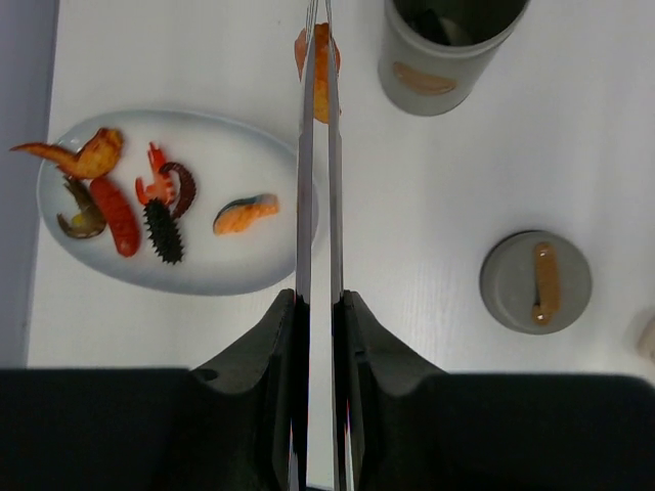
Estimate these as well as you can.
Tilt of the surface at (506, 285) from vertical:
85 degrees
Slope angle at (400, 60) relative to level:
89 degrees
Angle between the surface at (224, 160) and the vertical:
87 degrees
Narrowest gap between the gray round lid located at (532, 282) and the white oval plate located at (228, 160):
19.6 cm
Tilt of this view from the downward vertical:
6 degrees
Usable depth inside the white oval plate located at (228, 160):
2.3 cm
